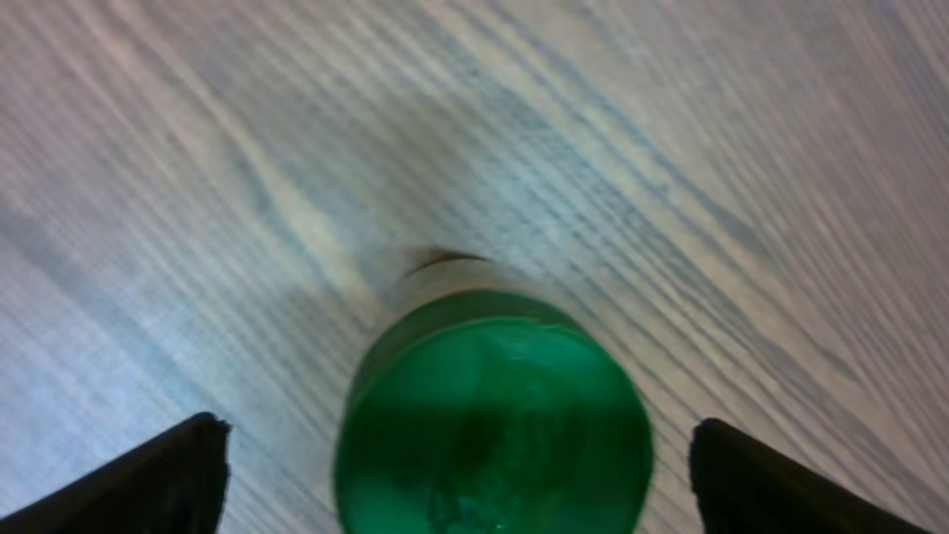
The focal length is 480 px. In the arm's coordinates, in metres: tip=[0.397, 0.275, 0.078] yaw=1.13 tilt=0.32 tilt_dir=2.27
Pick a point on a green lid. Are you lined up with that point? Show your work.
Green lid: at (496, 444)
Going straight down, the gripper lands at: (469, 441)
Gap right in the picture ~ 0.005 m
Gap up in the picture ~ 0.001 m
Picture right, in the arm's axes = (cos(yaw), sin(yaw)) = (cos(1.13), sin(1.13)) = (0.427, 0.904)
Picture up, in the arm's axes = (-sin(yaw), cos(yaw)) = (-0.904, 0.427)
Move = gap right * picture right + gap up * picture up = 0.005 * (0.427, 0.904) + 0.001 * (-0.904, 0.427) = (0.001, 0.005) m
New position = tip + move = (0.397, 0.275) + (0.001, 0.005) = (0.398, 0.280) m
Length of the move = sqrt(0.001**2 + 0.005**2) = 0.005 m
Lined up (within 0.02 m)? 0.005 < 0.02, so yes
